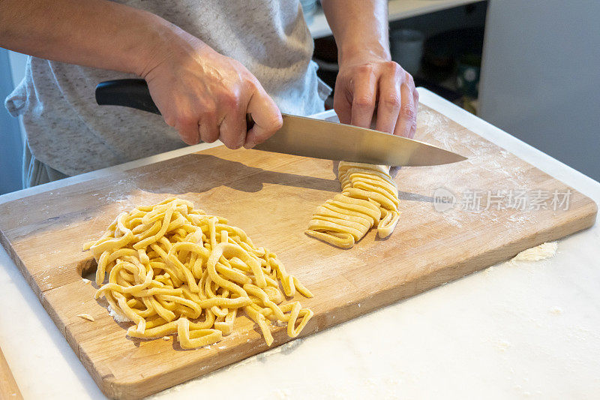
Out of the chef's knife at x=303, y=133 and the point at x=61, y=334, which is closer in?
The point at x=61, y=334.
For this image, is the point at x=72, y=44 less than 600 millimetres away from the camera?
No.
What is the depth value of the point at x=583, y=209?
About 756 millimetres.
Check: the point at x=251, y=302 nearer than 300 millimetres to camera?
No.
